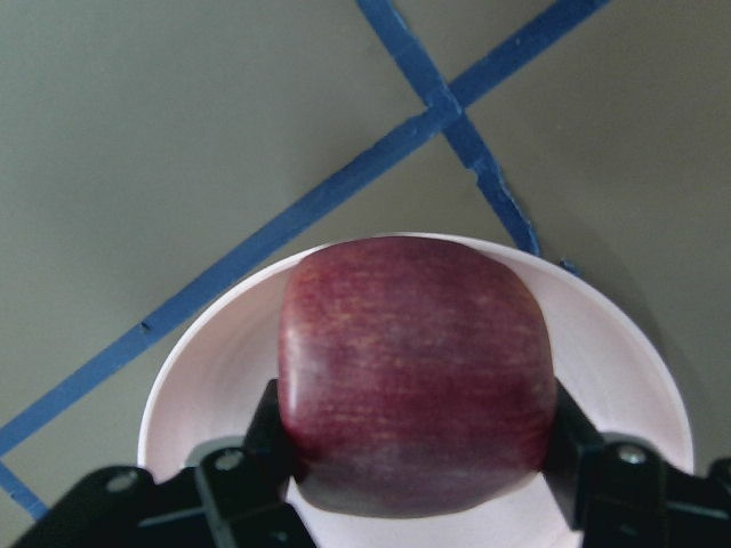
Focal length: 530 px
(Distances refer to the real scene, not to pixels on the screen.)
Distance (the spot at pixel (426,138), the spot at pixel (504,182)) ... 2.9cm
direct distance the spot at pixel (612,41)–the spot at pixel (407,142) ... 6.9cm
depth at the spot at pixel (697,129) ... 16.9cm
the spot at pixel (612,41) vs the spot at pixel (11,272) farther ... the spot at pixel (11,272)
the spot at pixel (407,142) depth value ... 17.2cm
